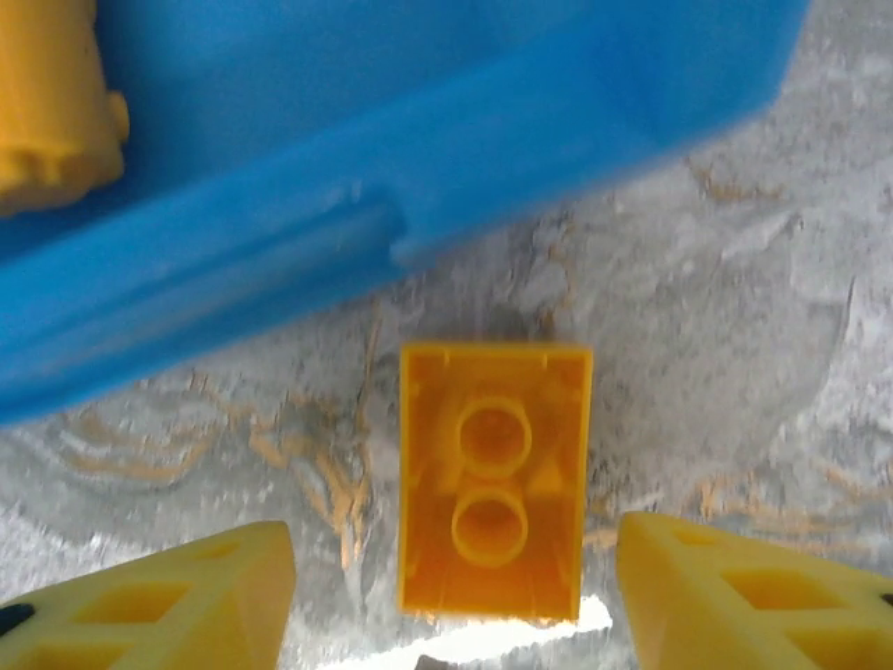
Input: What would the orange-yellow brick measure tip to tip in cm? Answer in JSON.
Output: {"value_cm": 4.8}
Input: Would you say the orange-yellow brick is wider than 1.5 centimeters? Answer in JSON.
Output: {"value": true}
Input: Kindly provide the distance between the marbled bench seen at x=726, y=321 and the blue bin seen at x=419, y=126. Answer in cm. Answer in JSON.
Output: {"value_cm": 8.3}
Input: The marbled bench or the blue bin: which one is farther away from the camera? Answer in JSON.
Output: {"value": "marbled bench"}
